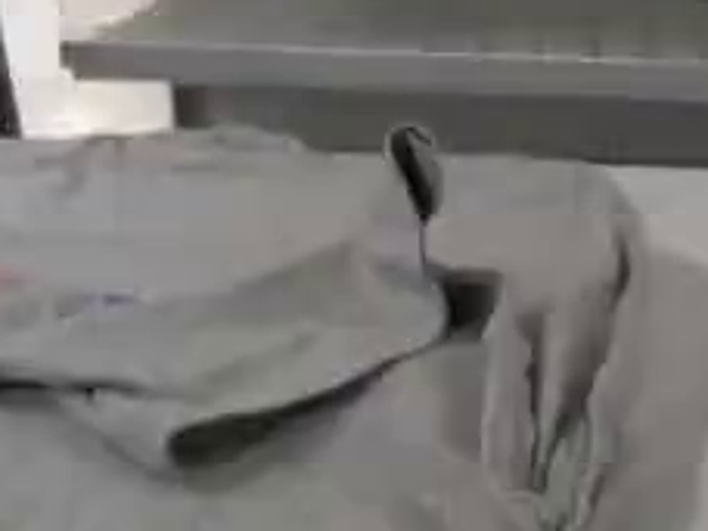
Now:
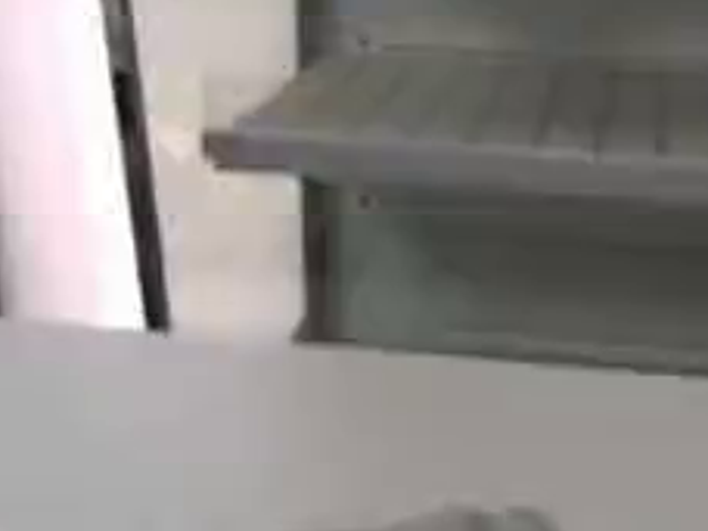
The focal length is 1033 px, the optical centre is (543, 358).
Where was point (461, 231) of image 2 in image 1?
[328, 147]
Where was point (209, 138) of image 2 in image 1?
[68, 48]
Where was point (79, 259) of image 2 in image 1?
out of view
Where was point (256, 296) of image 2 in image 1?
hidden
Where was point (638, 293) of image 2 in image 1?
hidden
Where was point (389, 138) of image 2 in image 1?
[237, 44]
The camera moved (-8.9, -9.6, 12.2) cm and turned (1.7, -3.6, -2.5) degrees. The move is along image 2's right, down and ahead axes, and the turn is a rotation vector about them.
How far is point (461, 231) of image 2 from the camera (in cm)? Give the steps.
Same point in image 1: (328, 147)
Lens distortion: small
With the camera's turn undone = (328, 147) rotated by (-1.7, 3.6, 2.5) degrees = (404, 173)
Shift in y = 173 - 231 = -58 px
Pixels from centre = 173 - 358 = -185 px
Depth = (focal length × move down - pixels from centre × move ahead) / shift = (1033 × (-9.6) - (-185) × 12.2) / (-58) = (-9916.8 - (-2257)) / (-58) = -7659.8 / (-58) = 132.1 cm
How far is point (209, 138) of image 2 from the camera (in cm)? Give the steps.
Same point in image 1: (68, 48)
Lens distortion: small
With the camera's turn undone = (68, 48) rotated by (-1.7, 3.6, 2.5) degrees = (161, 70)
Shift in y = 70 - 138 = -68 px
Pixels from centre = 70 - 358 = -288 px
Depth = (focal length × move down - pixels from centre × move ahead) / shift = (1033 × (-9.6) - (-288) × 12.2) / (-68) = (-9916.8 - (-3513.6)) / (-68) = -6403.2 / (-68) = 94.2 cm
